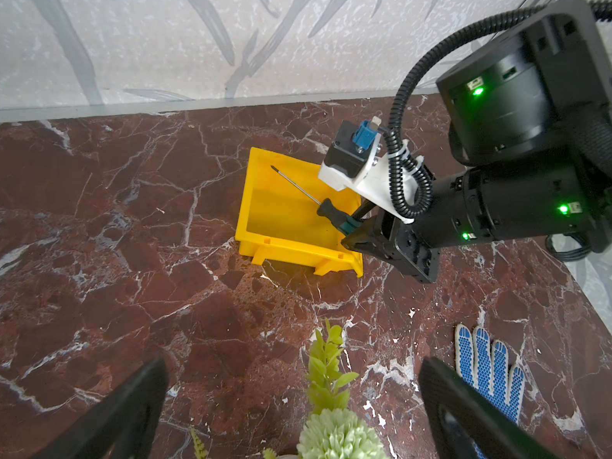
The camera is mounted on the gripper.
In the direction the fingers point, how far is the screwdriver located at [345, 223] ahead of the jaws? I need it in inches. Approx. 8.8 in.
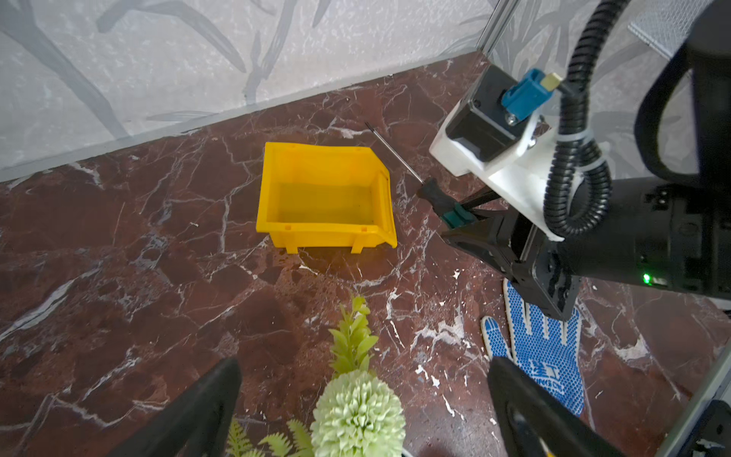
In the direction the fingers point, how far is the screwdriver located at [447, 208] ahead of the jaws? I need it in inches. Approx. 6.7 in.
